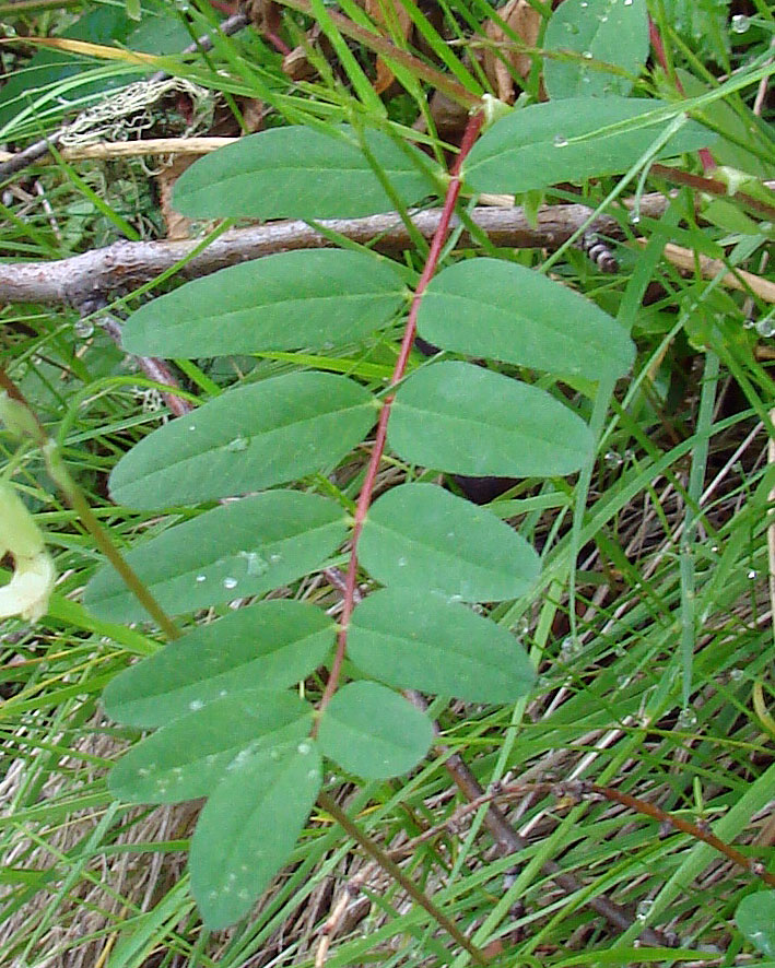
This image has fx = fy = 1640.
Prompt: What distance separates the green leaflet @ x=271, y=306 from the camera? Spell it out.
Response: seven inches

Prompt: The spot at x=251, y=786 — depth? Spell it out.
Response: six inches

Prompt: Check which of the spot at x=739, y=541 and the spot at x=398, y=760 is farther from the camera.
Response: the spot at x=739, y=541

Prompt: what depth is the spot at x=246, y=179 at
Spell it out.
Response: seven inches

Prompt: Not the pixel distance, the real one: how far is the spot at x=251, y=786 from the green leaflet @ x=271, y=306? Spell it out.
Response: two inches

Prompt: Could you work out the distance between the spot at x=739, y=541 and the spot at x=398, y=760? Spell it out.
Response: four inches

